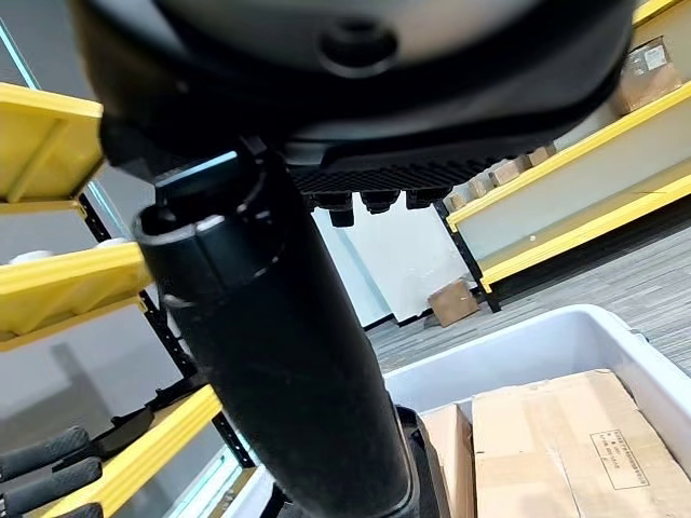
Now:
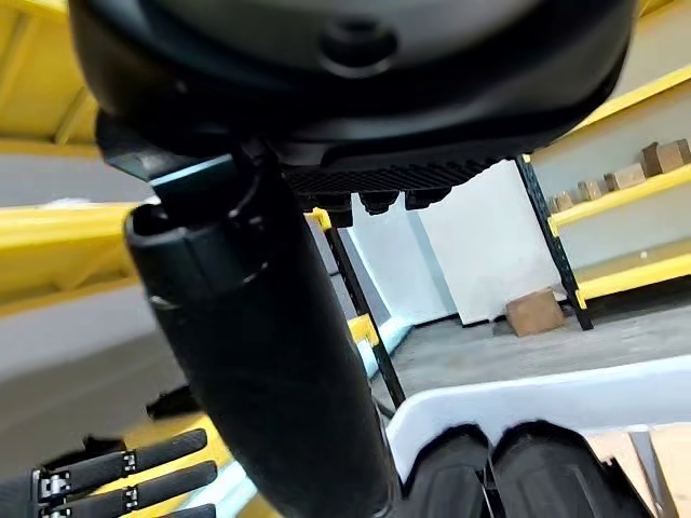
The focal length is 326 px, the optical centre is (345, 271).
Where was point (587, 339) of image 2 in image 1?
[497, 319]
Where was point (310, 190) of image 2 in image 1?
on the gripper
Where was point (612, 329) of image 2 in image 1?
[515, 307]
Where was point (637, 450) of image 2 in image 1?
[459, 414]
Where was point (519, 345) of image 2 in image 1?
[445, 334]
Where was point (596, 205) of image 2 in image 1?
[484, 202]
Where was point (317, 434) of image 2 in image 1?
on the gripper
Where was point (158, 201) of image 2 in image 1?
on the gripper
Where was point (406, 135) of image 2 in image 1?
on the gripper
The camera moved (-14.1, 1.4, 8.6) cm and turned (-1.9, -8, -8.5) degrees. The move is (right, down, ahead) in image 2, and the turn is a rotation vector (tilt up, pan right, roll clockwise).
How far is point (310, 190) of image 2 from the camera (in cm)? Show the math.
Match in image 1: it moves with the camera, so can't triangulate
Depth by eye ≈ 7.5 cm
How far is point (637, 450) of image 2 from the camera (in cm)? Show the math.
Match in image 1: (459, 414)
Lens distortion: small
With the camera's turn undone = (459, 414) rotated by (1.9, 8, 8.5) degrees = (487, 428)
Shift in x = 487 - 637 = -150 px
Pixels from centre = 487 - 345 = 142 px
Depth = (focal length · move right - pixels from centre · move ahead) / shift = (326 · (-14.1) - 142 · 8.6) / (-150) = (-4596.6 - 1221.2) / (-150) = -5817.8 / (-150) = 38.8 cm
